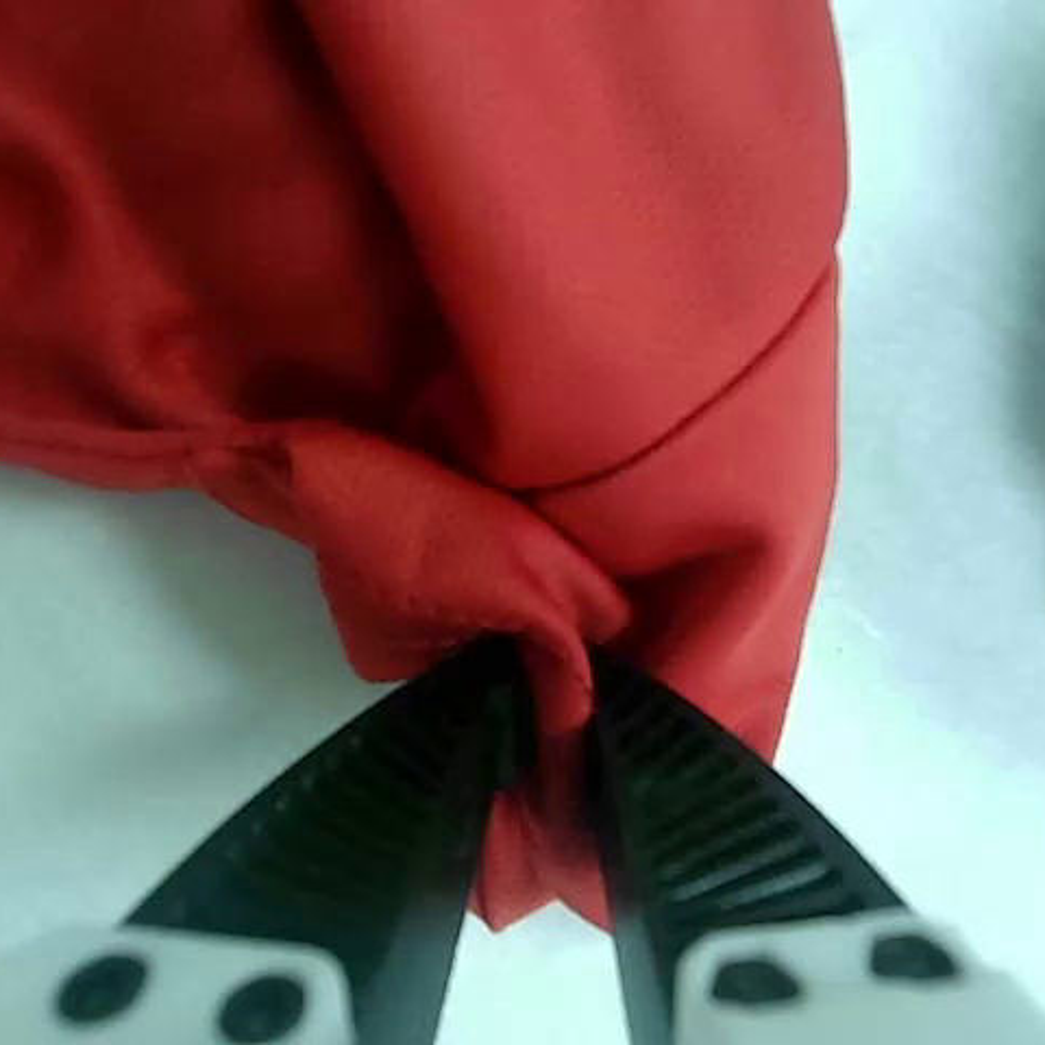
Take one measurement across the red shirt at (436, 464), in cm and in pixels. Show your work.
Actual size ≈ 10.0 cm
Edges: (14, 464), (834, 464)
Size in pixels = 834 - 14 = 820 px
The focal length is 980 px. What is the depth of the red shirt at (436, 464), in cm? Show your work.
Depth = focal length * actual size / size in pixels = 980 * 10.0 / 820 = 12.0 cm
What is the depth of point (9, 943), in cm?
11.6
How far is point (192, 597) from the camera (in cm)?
12.2
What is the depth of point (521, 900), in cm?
12.9
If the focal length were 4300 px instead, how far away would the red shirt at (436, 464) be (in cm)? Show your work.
Depth = focal length * actual size / size in pixels = 4300 * 10.0 / 820 = 52.4 cm
